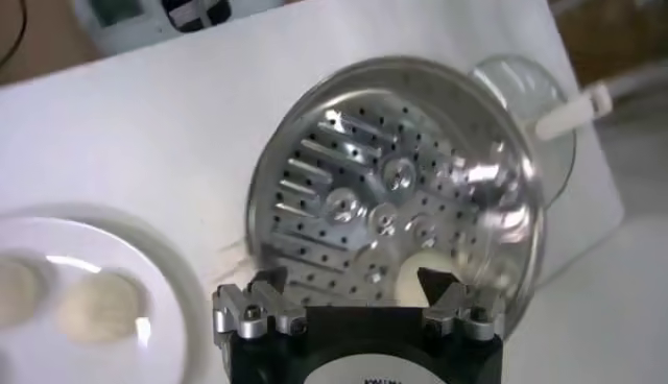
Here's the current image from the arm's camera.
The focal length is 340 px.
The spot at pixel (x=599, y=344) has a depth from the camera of 470 mm.
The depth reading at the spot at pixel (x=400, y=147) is 384 mm.
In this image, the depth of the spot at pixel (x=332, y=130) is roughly 360 mm.
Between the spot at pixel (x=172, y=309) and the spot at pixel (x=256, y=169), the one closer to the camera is the spot at pixel (x=256, y=169).
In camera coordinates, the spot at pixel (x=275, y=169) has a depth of 334 mm.
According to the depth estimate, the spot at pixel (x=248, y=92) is 483 mm from the camera.
